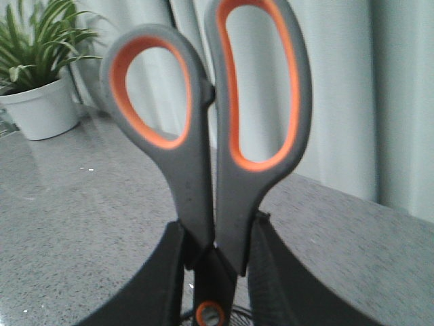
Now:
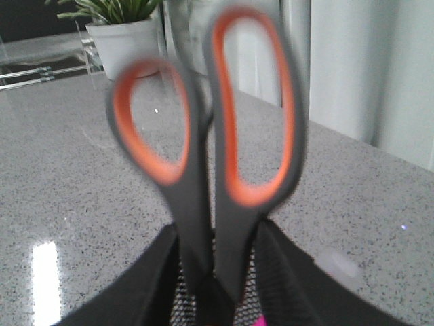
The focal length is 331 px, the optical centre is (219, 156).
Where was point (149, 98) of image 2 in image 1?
[79, 157]
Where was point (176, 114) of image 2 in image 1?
[111, 170]
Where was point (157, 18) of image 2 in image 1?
[67, 74]
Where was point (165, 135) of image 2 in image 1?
[108, 196]
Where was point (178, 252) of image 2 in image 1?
on the gripper
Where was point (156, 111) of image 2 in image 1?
[90, 170]
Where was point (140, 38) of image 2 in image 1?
[54, 97]
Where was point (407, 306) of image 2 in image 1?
hidden
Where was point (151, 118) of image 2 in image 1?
[88, 180]
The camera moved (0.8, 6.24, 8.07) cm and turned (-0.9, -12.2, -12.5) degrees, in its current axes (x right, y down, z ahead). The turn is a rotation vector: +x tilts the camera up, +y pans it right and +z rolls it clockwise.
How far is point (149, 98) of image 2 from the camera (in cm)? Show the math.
In image 1: (79, 157)
Lens distortion: small
Corrected for the turn = (79, 157) rotated by (0.9, 12.2, 12.5) degrees = (159, 131)
Shift in y = 131 - 98 = 33 px
Pixels from centre = 131 - 156 = -25 px
Depth = (focal length × move down - pixels from centre × move ahead) / shift = (331 × 6.24 - (-25) × 8.07) / 33 = (2065.44 - (-201.75)) / 33 = 2267.19 / 33 = 68.7 cm
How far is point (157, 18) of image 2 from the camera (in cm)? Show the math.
In image 1: (67, 74)
Lens distortion: small
Corrected for the turn = (67, 74) rotated by (0.9, 12.2, 12.5) degrees = (165, 52)
Shift in y = 52 - 18 = 34 px
Pixels from centre = 52 - 156 = -104 px
Depth = (focal length × move down - pixels from centre × move ahead) / shift = (331 × 6.24 - (-104) × 8.07) / 34 = (2065.44 - (-839.28)) / 34 = 2904.72 / 34 = 85.4 cm
